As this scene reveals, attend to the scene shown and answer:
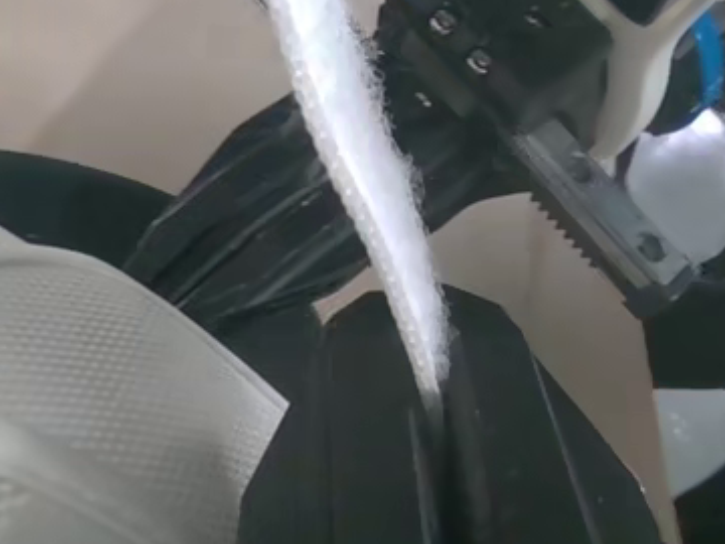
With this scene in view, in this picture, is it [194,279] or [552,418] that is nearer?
[552,418]

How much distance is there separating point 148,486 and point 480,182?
0.10m

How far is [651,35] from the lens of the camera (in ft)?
0.47

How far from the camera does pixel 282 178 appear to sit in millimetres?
130

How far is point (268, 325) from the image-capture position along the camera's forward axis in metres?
0.12

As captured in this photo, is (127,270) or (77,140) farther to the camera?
(77,140)

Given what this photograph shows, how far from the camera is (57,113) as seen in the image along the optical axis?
0.18 m

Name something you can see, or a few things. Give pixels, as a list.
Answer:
- white strap (337, 61)

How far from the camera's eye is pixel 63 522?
74mm

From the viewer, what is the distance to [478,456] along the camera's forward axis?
0.06 m

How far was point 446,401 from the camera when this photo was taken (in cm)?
7.0

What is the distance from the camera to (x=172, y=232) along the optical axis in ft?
0.41

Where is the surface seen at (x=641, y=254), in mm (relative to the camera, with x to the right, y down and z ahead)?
(48, -3, 139)

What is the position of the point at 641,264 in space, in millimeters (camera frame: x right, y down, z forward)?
(48, -1, 138)

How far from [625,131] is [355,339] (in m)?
0.11

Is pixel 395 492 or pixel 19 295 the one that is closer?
pixel 395 492

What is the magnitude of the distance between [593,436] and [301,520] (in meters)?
0.03

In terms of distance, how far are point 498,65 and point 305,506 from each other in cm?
9.5
